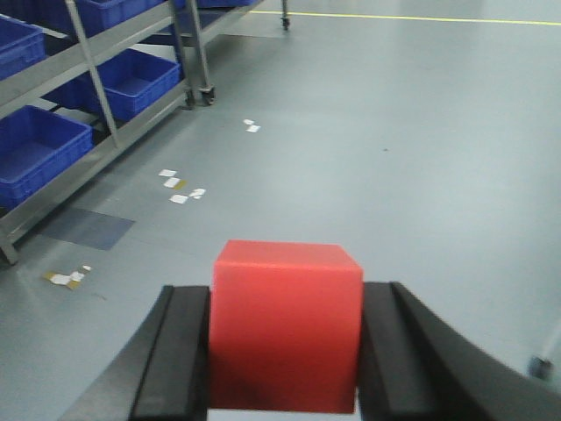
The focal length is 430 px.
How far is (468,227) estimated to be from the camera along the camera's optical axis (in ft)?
5.039

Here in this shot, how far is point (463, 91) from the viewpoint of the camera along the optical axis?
7.761 feet

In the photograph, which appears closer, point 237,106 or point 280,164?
point 280,164

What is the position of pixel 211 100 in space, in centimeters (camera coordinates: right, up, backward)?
(-38.7, 54.9, -250.5)

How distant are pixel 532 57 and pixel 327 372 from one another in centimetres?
308.6

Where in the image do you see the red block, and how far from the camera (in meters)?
(285, 321), 0.097 meters

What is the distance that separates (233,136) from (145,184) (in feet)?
1.703

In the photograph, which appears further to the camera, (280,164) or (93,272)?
(280,164)

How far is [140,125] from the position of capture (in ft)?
6.889

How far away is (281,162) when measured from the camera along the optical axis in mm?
1988

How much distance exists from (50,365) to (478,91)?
2299mm

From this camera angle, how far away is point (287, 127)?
2.242m

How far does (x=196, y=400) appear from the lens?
8.5cm

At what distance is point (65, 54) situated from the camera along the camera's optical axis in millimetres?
1663

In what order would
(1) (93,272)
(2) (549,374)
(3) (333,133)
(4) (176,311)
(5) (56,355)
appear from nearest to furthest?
(4) (176,311), (2) (549,374), (5) (56,355), (1) (93,272), (3) (333,133)

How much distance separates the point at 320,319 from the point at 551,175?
1.937m

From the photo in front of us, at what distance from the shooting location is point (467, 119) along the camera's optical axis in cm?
212.4

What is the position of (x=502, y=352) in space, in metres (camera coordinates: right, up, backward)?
(0.593, -0.416, -1.159)
